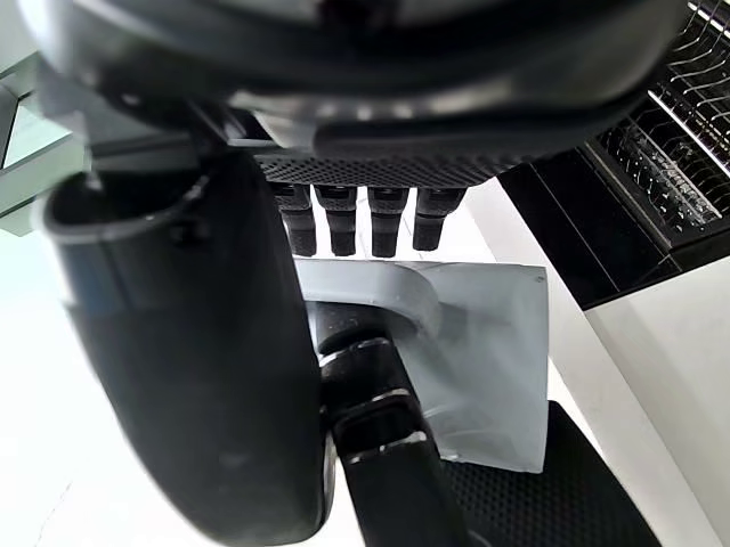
> Point (589,489) vs point (252,509), which is nearer the lens?
point (252,509)
> Estimate depth: point (349,456). Answer in centimetres. Roughly is fine.
around 7 cm
> How far is point (688,184) from me, looking through this camera, in centimetres? Roughly is fine.
around 35 cm
> At what distance from the camera does point (623,205) appear, in centimetres? Roughly is fine.
around 37 cm
